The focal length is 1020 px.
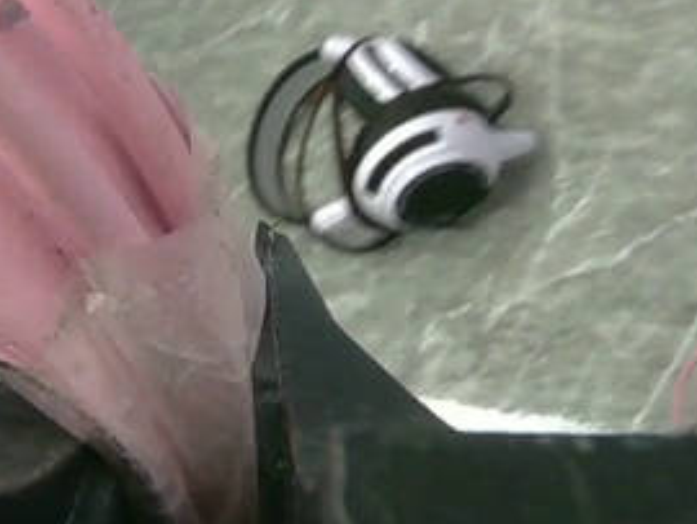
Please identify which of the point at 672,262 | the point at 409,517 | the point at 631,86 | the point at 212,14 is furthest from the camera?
the point at 212,14

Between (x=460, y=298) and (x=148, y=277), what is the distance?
618 mm

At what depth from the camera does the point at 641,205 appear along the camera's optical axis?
0.654 meters

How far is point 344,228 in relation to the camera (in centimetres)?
70.6

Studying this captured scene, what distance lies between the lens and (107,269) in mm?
82

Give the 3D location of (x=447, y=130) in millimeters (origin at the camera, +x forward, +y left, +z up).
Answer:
(640, -62, 83)

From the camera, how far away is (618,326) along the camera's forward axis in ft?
2.094

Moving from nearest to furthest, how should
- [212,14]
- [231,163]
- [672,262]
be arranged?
[672,262] → [231,163] → [212,14]

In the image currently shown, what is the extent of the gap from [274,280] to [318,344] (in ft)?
0.073

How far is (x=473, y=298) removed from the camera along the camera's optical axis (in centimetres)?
69.0

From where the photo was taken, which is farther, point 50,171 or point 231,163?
point 231,163

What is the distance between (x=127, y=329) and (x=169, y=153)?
0.057ft

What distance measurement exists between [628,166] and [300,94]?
0.888ft

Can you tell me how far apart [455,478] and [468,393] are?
64.5 cm

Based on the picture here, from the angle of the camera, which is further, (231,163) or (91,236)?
(231,163)

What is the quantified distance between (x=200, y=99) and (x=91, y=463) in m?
0.837

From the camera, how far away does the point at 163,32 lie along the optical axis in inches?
37.00

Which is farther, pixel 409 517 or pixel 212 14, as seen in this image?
pixel 212 14

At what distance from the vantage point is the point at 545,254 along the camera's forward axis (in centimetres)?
67.5

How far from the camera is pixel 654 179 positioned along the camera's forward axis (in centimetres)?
65.5

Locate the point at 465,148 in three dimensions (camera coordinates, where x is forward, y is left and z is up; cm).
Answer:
(64.3, -7.3, 7.2)

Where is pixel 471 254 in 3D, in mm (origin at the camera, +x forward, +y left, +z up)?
(701, -82, 7)

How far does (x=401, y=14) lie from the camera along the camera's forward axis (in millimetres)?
801
